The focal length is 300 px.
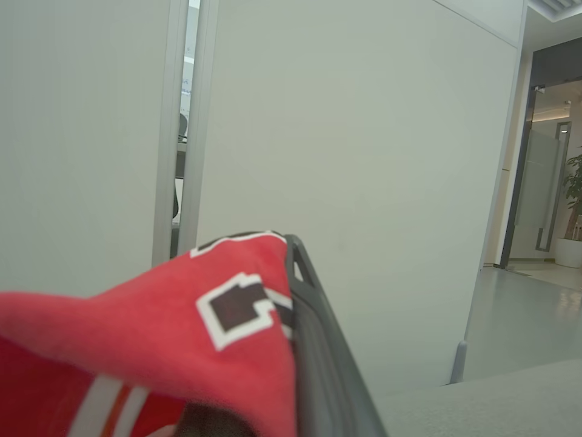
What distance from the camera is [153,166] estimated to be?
561 mm

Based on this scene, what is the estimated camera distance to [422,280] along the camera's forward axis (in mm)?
919

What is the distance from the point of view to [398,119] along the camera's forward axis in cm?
78.9

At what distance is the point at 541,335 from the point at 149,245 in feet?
7.68

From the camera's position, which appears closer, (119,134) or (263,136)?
(119,134)

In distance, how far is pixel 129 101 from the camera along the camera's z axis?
524 mm

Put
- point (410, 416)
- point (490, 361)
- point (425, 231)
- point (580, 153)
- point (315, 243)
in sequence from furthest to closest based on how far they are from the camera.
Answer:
point (580, 153) > point (490, 361) > point (425, 231) > point (315, 243) > point (410, 416)

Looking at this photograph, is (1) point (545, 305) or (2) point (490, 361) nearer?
(2) point (490, 361)

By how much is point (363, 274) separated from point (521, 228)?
3.71 meters

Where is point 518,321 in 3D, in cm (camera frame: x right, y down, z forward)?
(154.4, 69.8, 207.7)

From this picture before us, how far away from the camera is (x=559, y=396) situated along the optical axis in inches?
21.19

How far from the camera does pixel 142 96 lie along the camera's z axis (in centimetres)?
53.3

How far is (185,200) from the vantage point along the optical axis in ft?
1.96

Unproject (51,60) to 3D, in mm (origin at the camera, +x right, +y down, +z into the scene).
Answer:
(-405, -269, 460)

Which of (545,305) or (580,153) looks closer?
(545,305)

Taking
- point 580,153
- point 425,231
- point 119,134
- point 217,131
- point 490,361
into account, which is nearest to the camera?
point 119,134

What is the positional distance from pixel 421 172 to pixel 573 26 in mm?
4092

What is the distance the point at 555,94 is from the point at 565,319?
2.88 metres

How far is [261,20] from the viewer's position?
0.60 m

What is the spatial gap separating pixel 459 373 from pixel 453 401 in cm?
69.2

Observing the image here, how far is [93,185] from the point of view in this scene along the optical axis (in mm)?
517

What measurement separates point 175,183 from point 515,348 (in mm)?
1989

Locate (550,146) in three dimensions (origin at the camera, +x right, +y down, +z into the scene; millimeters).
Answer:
(3111, -864, 3671)
